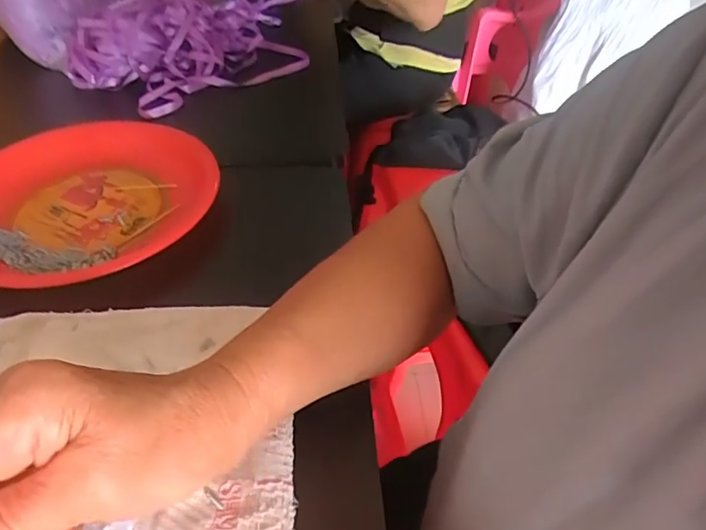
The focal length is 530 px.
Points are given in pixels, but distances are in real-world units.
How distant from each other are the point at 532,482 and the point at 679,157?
14.5 cm

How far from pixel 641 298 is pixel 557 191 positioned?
75mm

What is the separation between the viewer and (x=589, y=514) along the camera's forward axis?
204mm

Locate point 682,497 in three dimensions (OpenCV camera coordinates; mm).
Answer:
(111, 78, 183)

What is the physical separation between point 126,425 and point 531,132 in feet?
0.846

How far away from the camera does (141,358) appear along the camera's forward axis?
0.334 m

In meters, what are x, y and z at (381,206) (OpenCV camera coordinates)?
(0.061, -0.129, 1.172)

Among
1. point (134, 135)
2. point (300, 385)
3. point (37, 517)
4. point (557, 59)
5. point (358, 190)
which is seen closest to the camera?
point (37, 517)

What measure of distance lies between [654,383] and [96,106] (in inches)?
28.22

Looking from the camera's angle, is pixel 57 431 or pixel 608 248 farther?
pixel 608 248

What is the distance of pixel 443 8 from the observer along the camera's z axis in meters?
1.051

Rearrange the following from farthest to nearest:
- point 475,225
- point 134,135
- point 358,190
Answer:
point 358,190, point 134,135, point 475,225

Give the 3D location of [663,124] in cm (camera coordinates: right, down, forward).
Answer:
(12.7, -5.8, 22.2)

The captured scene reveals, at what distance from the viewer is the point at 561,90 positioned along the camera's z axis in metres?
1.437

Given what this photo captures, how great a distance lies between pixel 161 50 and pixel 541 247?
54.6cm

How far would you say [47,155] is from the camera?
48.4cm

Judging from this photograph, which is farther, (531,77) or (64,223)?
(531,77)

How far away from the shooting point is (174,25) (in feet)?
2.117

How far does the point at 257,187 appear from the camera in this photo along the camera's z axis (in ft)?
1.663

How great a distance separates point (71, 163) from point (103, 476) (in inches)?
15.78

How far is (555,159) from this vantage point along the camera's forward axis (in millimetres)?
276

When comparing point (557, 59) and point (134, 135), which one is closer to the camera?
point (134, 135)

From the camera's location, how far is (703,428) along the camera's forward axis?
0.183 metres
